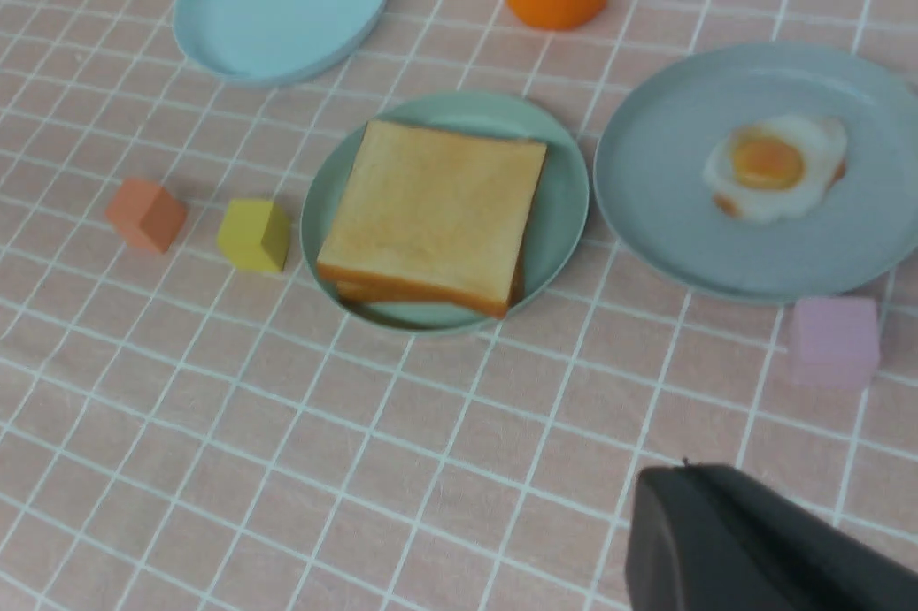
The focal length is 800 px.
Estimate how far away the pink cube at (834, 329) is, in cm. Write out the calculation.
Physical span ≈ 4.5 cm
Edge pixels: (834, 298), (834, 386)
Span in pixels = 386 - 298 = 88 px
Depth = focal length × physical span / span in pixels = 800 × 4.5 / 88 = 40.9 cm
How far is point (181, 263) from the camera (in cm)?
57.3
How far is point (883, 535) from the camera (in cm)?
38.1
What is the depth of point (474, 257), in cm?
46.2
